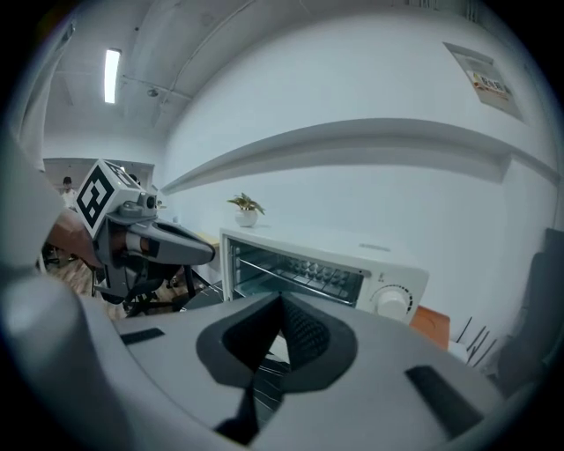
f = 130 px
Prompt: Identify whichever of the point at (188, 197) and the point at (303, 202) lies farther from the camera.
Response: The more distant is the point at (188, 197).

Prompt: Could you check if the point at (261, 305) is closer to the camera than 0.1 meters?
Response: Yep

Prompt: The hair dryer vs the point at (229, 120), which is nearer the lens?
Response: This photo doesn't show any hair dryer.

